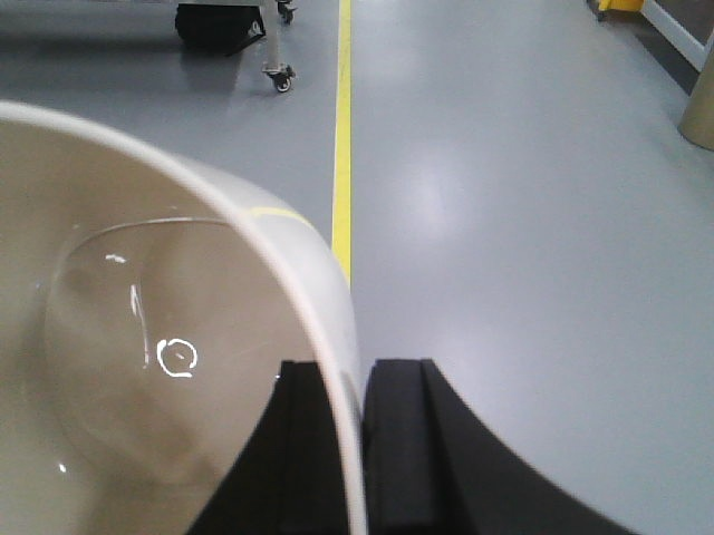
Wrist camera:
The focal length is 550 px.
Depth to the point at <482, 321>, please. Give it in feet. Answer in JSON.
Answer:
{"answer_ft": 4.6}
Is it more than 0.36ft from the camera to the white bin at <145, 333>? Answer in JSON.
Answer:
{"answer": true}
Next, the distance between the point at <665, 283> and the white bin at <145, 333>. Give it in feet. Answer in JSON.
Answer:
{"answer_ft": 5.3}
Give the depth of the point at <147, 315> relative to the camera. Give it in feet. Answer in JSON.
Answer:
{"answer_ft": 0.6}
Can you tell me which is farther away, the point at <665, 283> or the point at <464, 55>? Answer in JSON.
Answer:
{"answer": "point at <464, 55>"}
